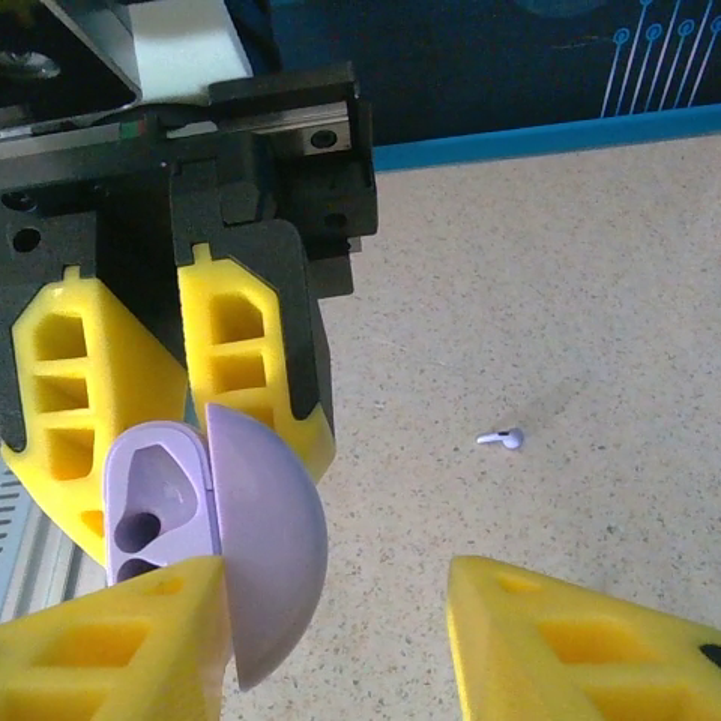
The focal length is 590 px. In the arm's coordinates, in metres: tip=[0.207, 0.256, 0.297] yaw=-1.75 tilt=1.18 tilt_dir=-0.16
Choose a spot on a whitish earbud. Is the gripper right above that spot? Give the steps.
Whitish earbud: pixel (509, 439)
Spot straight below the gripper: (338, 584)
Gap right in the picture ≈ 0.111 m
Gap up in the picture ≈ 0.208 m
Picture right, in the arm's axes = (cos(yaw), sin(yaw)) = (cos(-1.75), sin(-1.75)) = (-0.178, -0.984)
Picture up, in the arm's axes = (-sin(yaw), cos(yaw)) = (0.984, -0.178)
Move = gap right · picture right + gap up · picture up = 0.111 · (-0.178, -0.984) + 0.208 · (0.984, -0.178) = (0.185, -0.146) m
New position = tip + move = (0.207, 0.256) + (0.185, -0.146) = (0.392, 0.110) m
Distance to move = √(0.185² + (-0.146)²) = 0.236 m
Lined up (within 0.02 m)? 0.236 ≥ 0.02, so no
